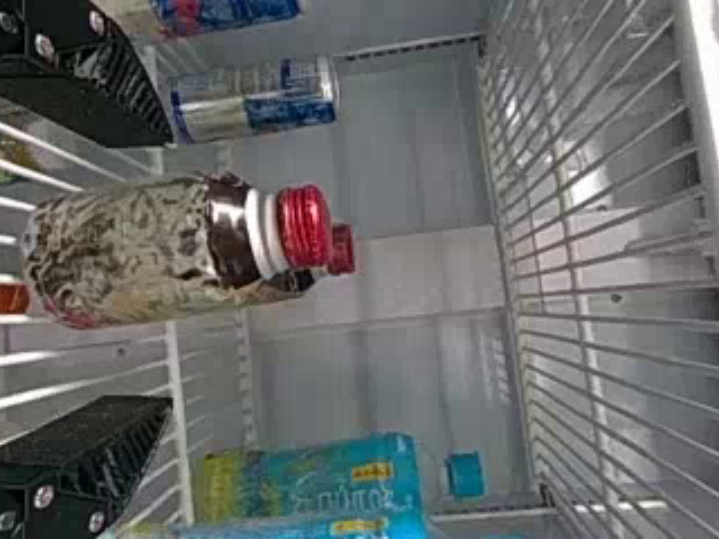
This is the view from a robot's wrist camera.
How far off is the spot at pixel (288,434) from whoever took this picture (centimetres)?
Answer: approximately 51.9 cm
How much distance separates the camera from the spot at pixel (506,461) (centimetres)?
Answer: approximately 49.5 cm
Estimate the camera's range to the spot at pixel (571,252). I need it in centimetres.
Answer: approximately 32.6 cm
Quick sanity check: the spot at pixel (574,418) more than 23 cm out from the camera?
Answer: yes
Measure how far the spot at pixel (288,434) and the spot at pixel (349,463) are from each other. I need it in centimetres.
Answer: approximately 19.3 cm
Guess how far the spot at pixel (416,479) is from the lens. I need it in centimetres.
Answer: approximately 33.6 cm
